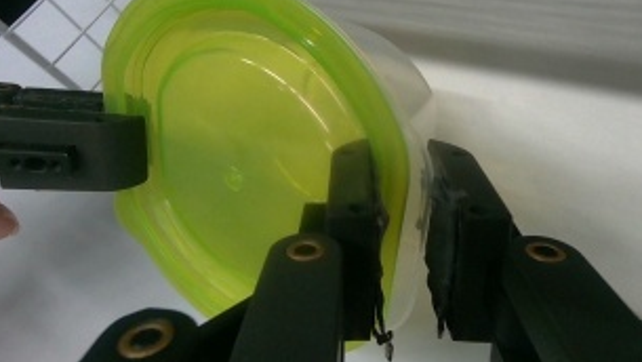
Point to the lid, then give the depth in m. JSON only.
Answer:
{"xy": [234, 139], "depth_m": 0.134}

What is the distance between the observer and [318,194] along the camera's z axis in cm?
11.9

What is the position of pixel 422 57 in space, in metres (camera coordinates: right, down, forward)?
(0.047, -0.057, 0.206)

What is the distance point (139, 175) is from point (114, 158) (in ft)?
0.062

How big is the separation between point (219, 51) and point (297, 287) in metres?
0.081

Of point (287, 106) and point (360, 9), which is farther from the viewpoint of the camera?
point (360, 9)

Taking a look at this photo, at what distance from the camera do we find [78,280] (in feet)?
0.769

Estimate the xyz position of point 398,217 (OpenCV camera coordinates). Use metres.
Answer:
(0.017, 0.008, 0.098)

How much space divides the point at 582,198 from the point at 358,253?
109 millimetres

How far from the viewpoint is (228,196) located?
14.6 cm

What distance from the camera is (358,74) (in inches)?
3.81

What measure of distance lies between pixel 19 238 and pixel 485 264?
0.896ft

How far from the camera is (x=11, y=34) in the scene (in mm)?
243

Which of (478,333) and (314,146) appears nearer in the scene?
(478,333)

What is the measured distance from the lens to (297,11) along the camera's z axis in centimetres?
9.4

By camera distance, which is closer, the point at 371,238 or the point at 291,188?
the point at 371,238

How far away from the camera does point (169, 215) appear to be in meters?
0.166

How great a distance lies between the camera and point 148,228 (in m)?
0.165
